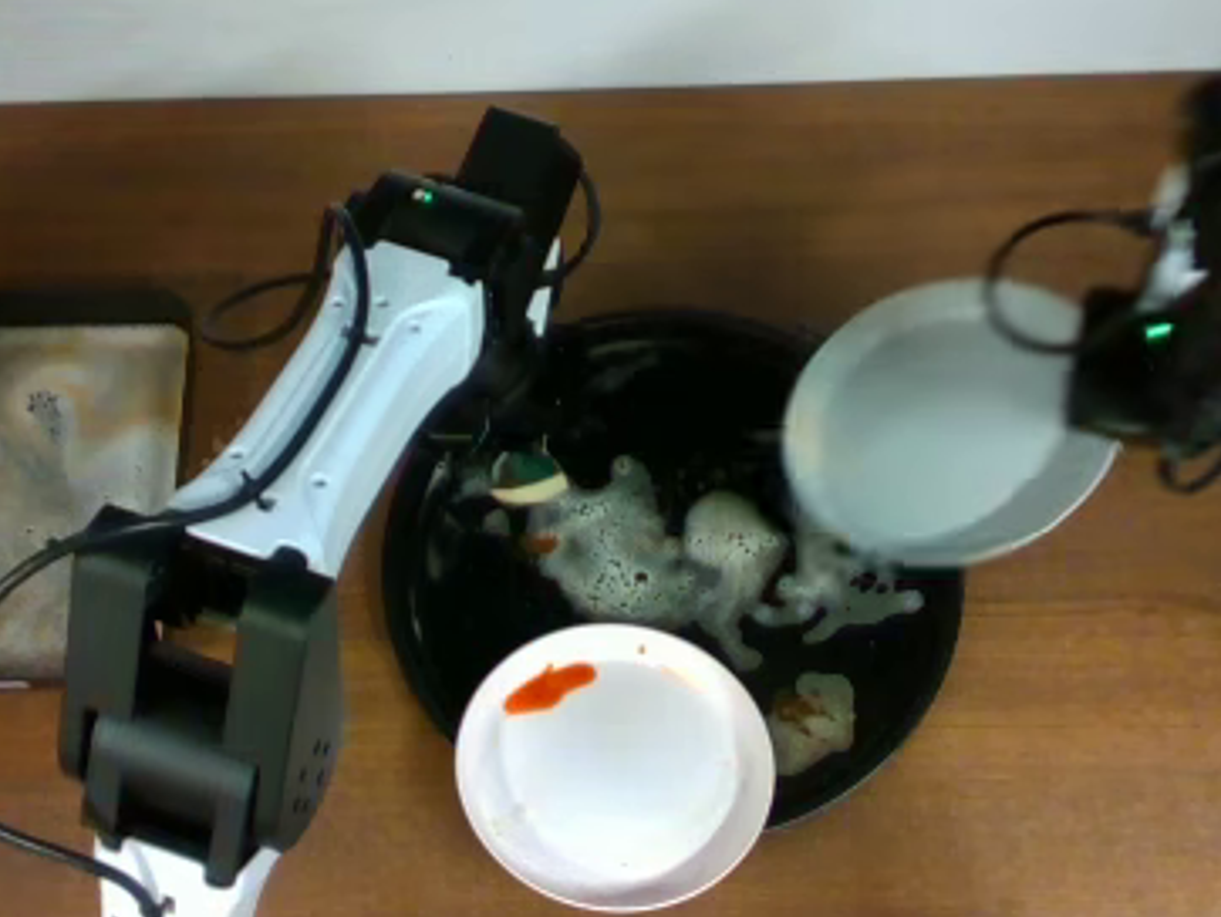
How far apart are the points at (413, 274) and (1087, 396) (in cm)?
32.8
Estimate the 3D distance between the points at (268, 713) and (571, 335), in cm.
36.6
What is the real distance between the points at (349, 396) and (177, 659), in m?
0.121
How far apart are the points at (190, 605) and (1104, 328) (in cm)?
44.8
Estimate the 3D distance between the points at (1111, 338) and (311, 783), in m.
0.432
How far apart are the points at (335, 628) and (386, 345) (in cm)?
12.7
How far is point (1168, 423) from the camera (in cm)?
73.4
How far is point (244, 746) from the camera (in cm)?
55.5
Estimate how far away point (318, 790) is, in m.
0.606
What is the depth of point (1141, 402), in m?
0.735
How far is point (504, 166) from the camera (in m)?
0.744
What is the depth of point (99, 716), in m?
0.573
